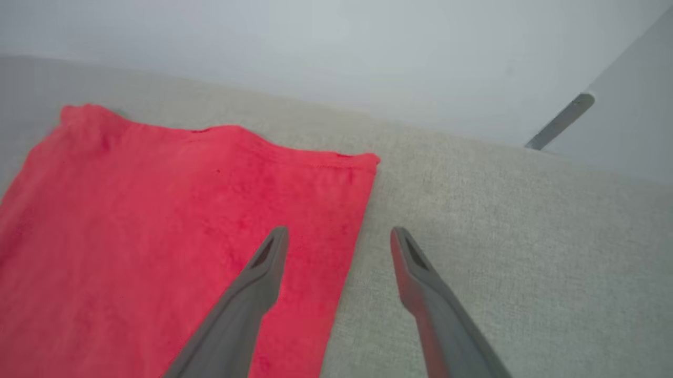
### How far away does point (x=139, y=229) sit from the point where this was shot?
[A] 45.5 cm [B] 4.6 cm [C] 9.9 cm [D] 21.2 cm
D

### Determine the distance from point (x=346, y=67) to point (x=539, y=63).
[A] 15.6 cm [B] 24.7 cm
B

### Find the distance between point (x=346, y=67) and the camera.
[A] 60.0 cm [B] 93.3 cm [C] 24.9 cm [D] 38.6 cm
D

### Tell me the distance between the camera and point (x=539, y=63).
[A] 20.6 cm [B] 31.1 cm
B

### how far between point (x=113, y=349) and point (x=80, y=37)
[A] 57.4 cm [B] 109.2 cm
A

### If I'm looking through this camera, how far away is point (x=616, y=99)?
[A] 23.5 cm [B] 36.9 cm
B

### Point (x=80, y=37) vs point (x=113, y=349), which is nearer the lens?
[A] point (x=80, y=37) [B] point (x=113, y=349)
B

